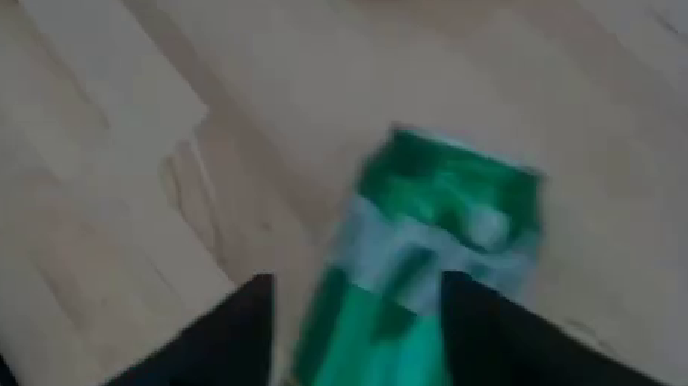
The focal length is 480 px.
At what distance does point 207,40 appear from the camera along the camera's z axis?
23.1 centimetres

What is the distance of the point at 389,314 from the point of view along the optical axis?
148mm

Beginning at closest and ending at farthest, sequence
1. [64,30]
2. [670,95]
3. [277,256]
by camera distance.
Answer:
[670,95] < [277,256] < [64,30]

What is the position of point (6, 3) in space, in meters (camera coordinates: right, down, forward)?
(-0.196, -0.110, 0.265)

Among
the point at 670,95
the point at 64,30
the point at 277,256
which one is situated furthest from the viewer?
the point at 64,30

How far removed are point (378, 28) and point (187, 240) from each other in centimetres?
13.4

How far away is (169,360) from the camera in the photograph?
6.3 centimetres

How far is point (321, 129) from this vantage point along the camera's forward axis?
0.217m

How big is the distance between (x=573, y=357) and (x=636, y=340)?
0.146 m

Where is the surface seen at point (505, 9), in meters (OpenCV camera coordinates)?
(0.063, -0.073, 0.198)

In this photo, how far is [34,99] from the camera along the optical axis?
0.853 feet

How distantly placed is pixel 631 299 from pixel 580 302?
17 millimetres

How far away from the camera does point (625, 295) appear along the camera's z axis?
187mm

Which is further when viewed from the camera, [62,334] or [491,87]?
[62,334]

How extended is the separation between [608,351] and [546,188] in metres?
0.066

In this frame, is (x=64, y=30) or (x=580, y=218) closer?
(x=580, y=218)

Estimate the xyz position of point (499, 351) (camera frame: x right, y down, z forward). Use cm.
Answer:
(2.4, 2.5, 7.6)

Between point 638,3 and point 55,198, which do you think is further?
point 55,198

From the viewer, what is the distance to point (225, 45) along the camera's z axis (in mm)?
229

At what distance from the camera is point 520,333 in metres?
0.074

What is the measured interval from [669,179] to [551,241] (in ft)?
0.149

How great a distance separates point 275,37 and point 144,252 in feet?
0.416

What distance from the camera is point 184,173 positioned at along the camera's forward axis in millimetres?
235
